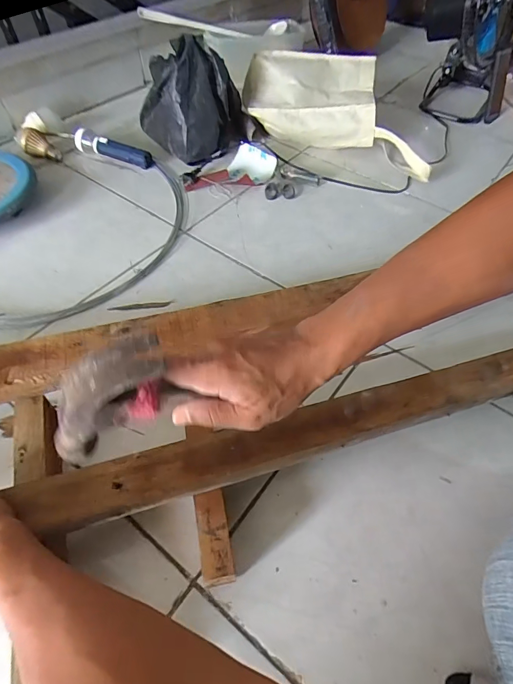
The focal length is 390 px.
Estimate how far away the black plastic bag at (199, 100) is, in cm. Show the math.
Opposite edges: (192, 34), (192, 166)
Actual size ≈ 27.9 cm
Apparent size = 166 − 34 = 132 px
Depth = focal length × actual size ÷ apparent size = 390 × 27.9 ÷ 132 = 82.4 cm
